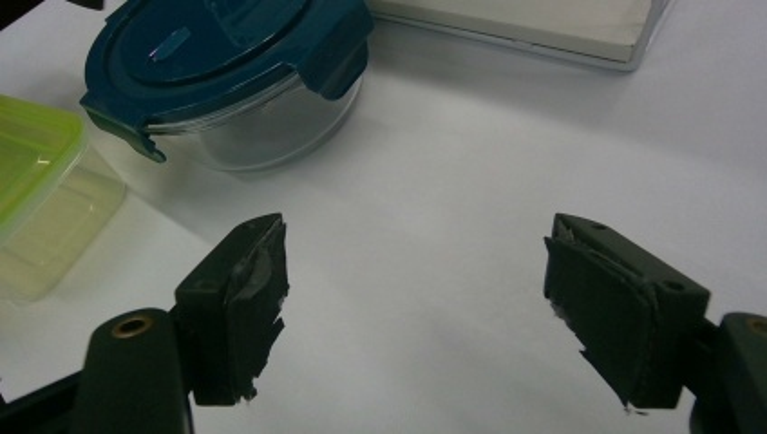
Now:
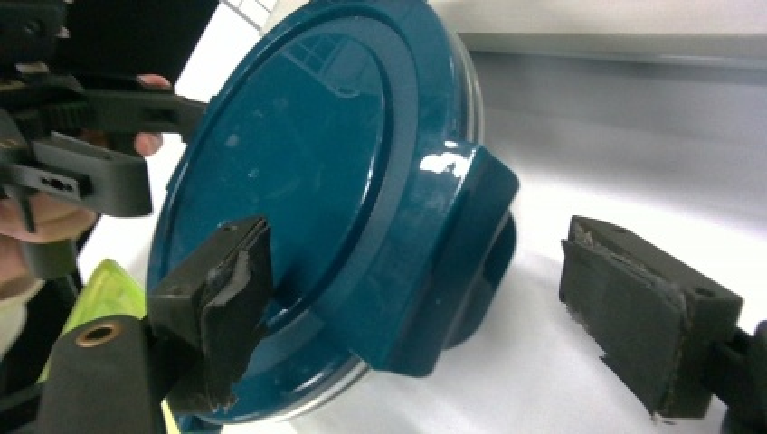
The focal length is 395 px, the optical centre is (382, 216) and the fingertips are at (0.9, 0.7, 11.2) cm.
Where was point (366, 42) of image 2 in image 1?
out of view
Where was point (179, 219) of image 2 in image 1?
[119, 44]
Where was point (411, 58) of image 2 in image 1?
out of view
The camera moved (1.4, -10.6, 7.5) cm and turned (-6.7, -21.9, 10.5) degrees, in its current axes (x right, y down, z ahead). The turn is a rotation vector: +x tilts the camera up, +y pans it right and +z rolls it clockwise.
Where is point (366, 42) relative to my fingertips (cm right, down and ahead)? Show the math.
Match in image 1: out of view, so can't triangulate
Depth by eye ≈ 12.3 cm
Right of the camera = (x - centre x) * depth / focal length = (366 - 382) * 12.3 / 395 = -0.5 cm
Down from the camera = (y - centre y) * depth / focal length = (42 - 216) * 12.3 / 395 = -5.4 cm
Offset = (right, down, depth) - fingertips = (-0.5, -5.4, 12.3) - (0.9, 0.7, 11.2) = (-1.4, -6.1, 1.1) cm
Would the fingertips close on that exact spot? no
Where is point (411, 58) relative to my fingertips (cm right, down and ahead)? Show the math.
Match in image 1: out of view, so can't triangulate
Depth by eye ≈ 10.7 cm
Right of the camera = (x - centre x) * depth / focal length = (411 - 382) * 10.7 / 395 = 0.8 cm
Down from the camera = (y - centre y) * depth / focal length = (58 - 216) * 10.7 / 395 = -4.3 cm
Offset = (right, down, depth) - fingertips = (0.8, -4.3, 10.7) - (0.9, 0.7, 11.2) = (-0.1, -5.0, -0.5) cm
Would the fingertips close on that exact spot? no
